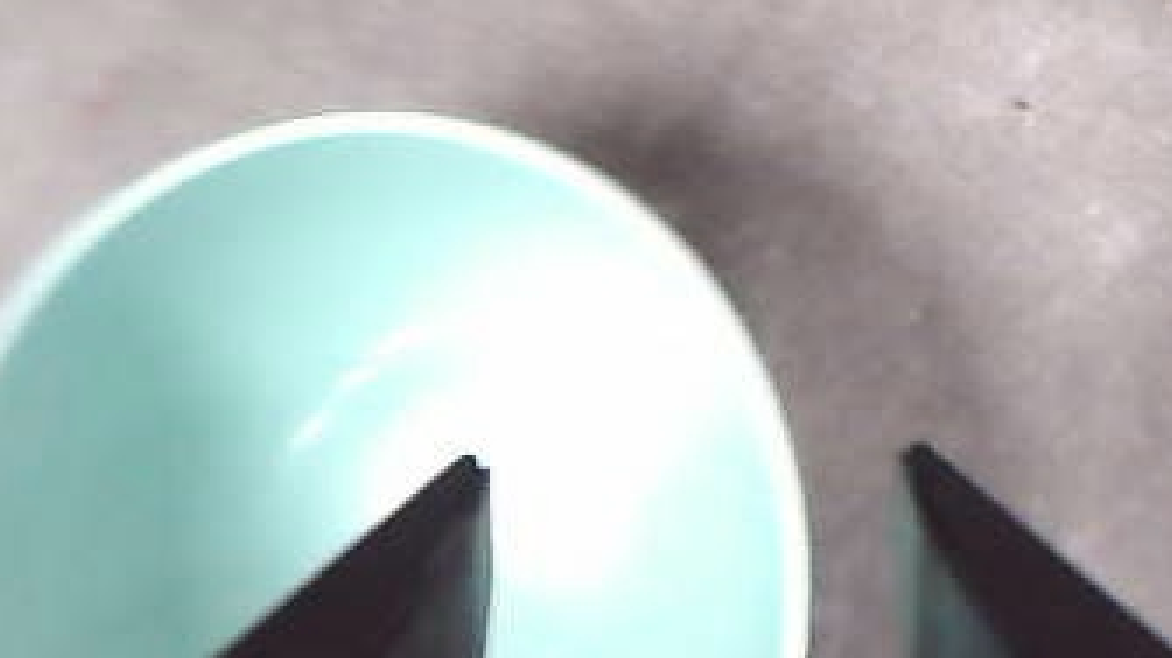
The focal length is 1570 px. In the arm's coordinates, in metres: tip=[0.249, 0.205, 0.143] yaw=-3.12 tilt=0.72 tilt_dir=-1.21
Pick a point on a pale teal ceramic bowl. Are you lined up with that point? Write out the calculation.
Pale teal ceramic bowl: pixel (173, 442)
Going straight down, the gripper lands at: (914, 559)
Gap right in the image ≈ -0.108 m
Gap up in the image ≈ 0.015 m
Image right, in the arm's axes = (cos(yaw), sin(yaw)) = (cos(-3.12), sin(-3.12)) = (-1.000, -0.022)
Image up, in the arm's axes = (-sin(yaw), cos(yaw)) = (0.022, -1.000)
Move = gap right * image right + gap up * image up = -0.108 * (-1.000, -0.022) + 0.015 * (0.022, -1.000) = (0.108, -0.013) m
Target = tip + move = (0.249, 0.205) + (0.108, -0.013) = (0.357, 0.192) m
Distance to move = sqrt(0.108^2 + (-0.013)^2) = 0.109 m
Lined up (within 0.02 m)? 0.109 >= 0.02, so no
